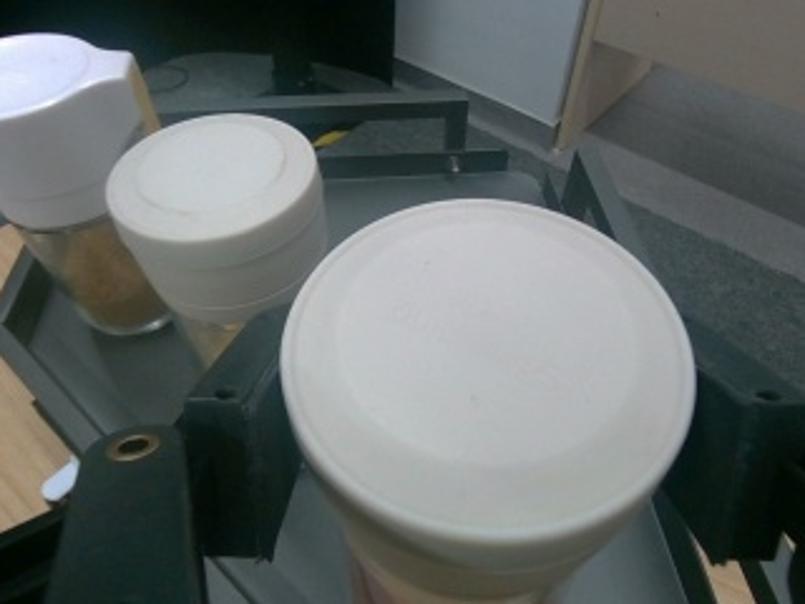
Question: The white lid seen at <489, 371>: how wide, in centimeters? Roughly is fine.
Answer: ~5 cm.

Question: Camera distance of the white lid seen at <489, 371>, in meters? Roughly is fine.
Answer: ~0.07 m.

